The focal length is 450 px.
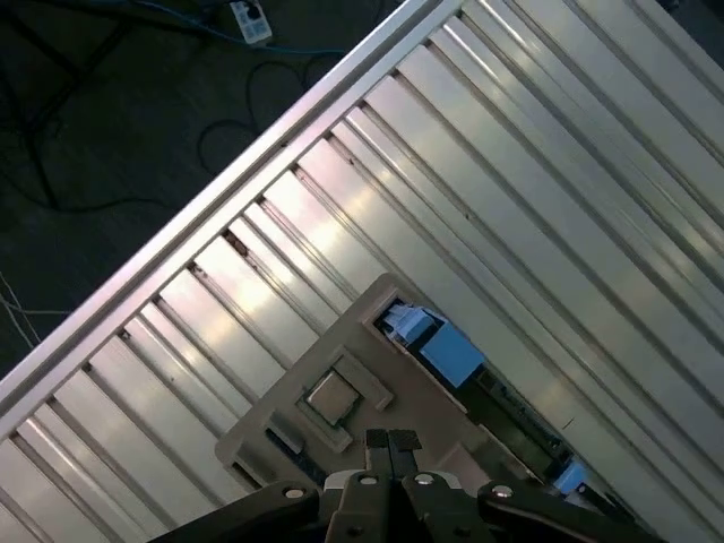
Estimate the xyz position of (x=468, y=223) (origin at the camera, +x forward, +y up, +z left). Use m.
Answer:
(0.384, 0.047, -0.093)

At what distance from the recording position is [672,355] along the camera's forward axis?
0.39m

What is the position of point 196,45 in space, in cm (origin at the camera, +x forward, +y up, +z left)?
(121.3, 63.5, 44.8)

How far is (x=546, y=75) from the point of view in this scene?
0.39 meters

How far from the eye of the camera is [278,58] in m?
1.22

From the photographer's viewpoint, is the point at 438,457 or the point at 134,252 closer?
the point at 438,457

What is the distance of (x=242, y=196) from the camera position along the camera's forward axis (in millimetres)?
378

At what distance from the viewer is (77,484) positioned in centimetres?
36.5

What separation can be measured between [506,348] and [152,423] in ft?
0.99

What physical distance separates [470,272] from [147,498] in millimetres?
328

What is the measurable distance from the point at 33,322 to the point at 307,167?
1.19 meters

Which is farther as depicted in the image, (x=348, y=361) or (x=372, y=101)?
(x=372, y=101)

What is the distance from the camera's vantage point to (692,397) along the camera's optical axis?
1.261 ft

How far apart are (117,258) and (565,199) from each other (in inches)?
45.75

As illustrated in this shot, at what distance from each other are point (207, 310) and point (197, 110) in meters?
1.01

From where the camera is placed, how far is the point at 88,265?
47.11 inches

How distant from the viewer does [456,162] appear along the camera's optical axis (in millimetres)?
386

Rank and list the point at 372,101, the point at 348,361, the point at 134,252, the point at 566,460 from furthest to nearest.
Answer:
1. the point at 134,252
2. the point at 372,101
3. the point at 348,361
4. the point at 566,460

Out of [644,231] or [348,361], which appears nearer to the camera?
[348,361]

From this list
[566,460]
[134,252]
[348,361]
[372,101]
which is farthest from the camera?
[134,252]

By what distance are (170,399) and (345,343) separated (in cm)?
15.4

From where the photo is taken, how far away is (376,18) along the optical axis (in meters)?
1.24

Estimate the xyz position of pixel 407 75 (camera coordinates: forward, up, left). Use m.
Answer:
(0.387, 0.176, -0.041)
